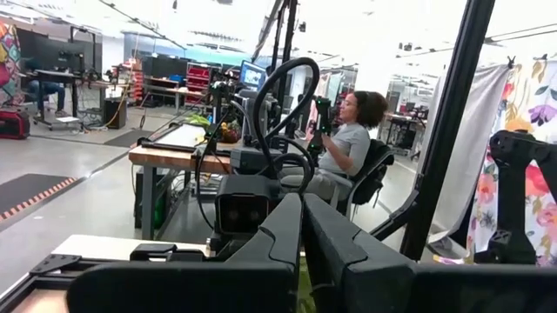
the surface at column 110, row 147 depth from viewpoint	4059 millimetres
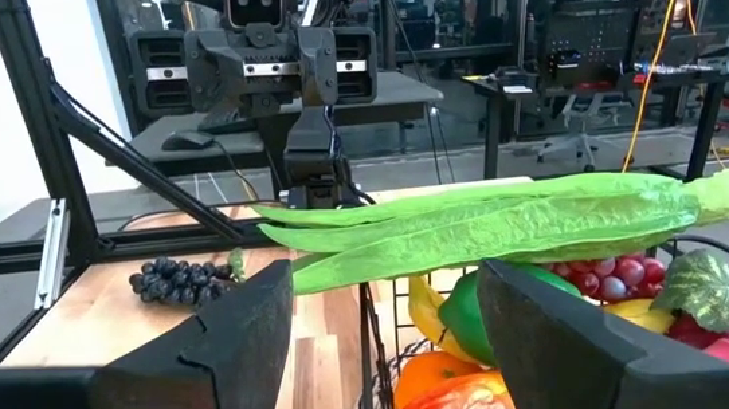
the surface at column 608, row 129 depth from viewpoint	3386 millimetres
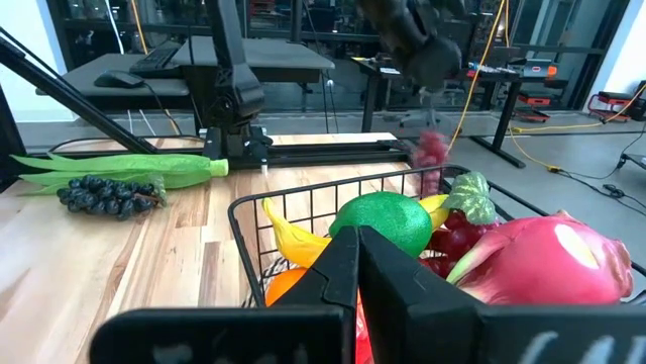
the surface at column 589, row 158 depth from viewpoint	3105 millimetres
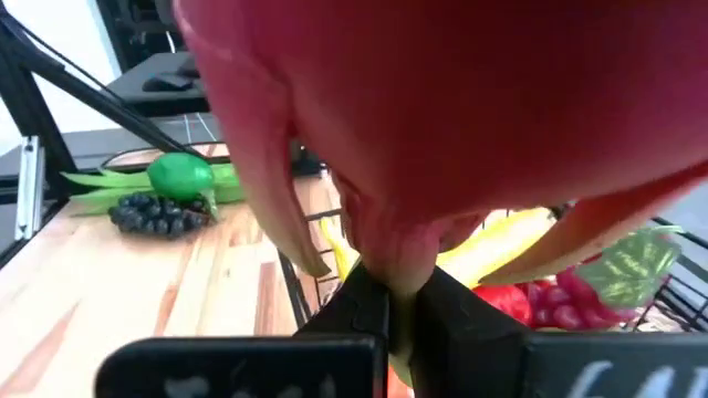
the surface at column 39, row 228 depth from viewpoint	496 millimetres
